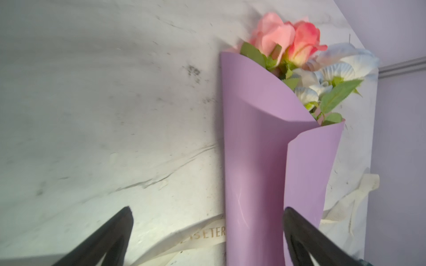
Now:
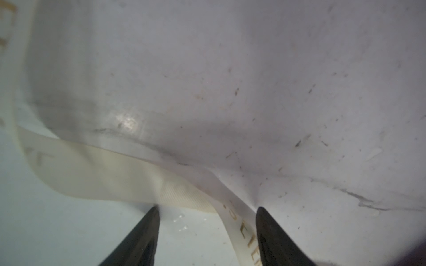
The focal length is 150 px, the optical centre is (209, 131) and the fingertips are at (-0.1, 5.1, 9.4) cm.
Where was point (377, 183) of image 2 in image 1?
[140, 169]
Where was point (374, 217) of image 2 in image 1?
[166, 185]
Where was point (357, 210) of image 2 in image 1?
[148, 190]
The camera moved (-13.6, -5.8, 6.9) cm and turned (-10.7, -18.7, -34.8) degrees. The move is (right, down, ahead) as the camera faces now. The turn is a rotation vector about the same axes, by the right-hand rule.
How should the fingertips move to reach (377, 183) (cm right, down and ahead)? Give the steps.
Same point in image 1: (140, 169)
Lens distortion: small
Corrected for the turn = (140, 169) rotated by (10.7, 18.7, 34.8) degrees = (191, 112)
Shift in x = 191 - 377 = -186 px
Pixels from centre = 191 - 209 = -18 px
Depth = (focal length * move right - pixels from centre * move ahead) / shift = (150 * (-13.6) - (-18) * 6.9) / (-186) = (-2040 - (-124.2)) / (-186) = -1915.8 / (-186) = 10.3 cm
Right of the camera ≈ 11.6 cm
Down from the camera ≈ 3.4 cm
Offset = (right, down, depth) - fingertips = (11.6, 3.4, 10.3) - (-0.1, 5.1, 9.4) = (11.7, -1.7, 0.9) cm
If I closed now, would that point be between the fingertips? no
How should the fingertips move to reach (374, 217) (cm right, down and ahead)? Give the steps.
Same point in image 1: (166, 185)
Lens distortion: small
Corrected for the turn = (166, 185) rotated by (10.7, 18.7, 34.8) degrees = (201, 137)
Shift in x = 201 - 374 = -173 px
Pixels from centre = 201 - 209 = -8 px
Depth = (focal length * move right - pixels from centre * move ahead) / shift = (150 * (-13.6) - (-8) * 6.9) / (-173) = (-2040 - (-55.2)) / (-173) = -1984.8 / (-173) = 11.5 cm
Right of the camera ≈ 12.7 cm
Down from the camera ≈ 6.2 cm
Offset = (right, down, depth) - fingertips = (12.7, 6.2, 11.5) - (-0.1, 5.1, 9.4) = (12.8, 1.1, 2.1) cm
If I closed now, would that point be between the fingertips? no
